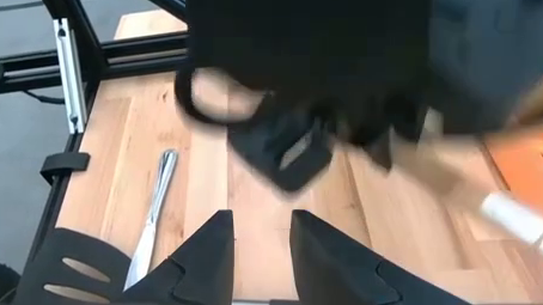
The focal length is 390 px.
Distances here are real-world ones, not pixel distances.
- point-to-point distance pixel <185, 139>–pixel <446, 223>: 11.9in
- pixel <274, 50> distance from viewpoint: 4.2in
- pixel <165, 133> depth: 19.3in
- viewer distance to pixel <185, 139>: 18.9in
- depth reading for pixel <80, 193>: 17.2in
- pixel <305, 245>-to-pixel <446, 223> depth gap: 11.7in
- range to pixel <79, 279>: 13.4in
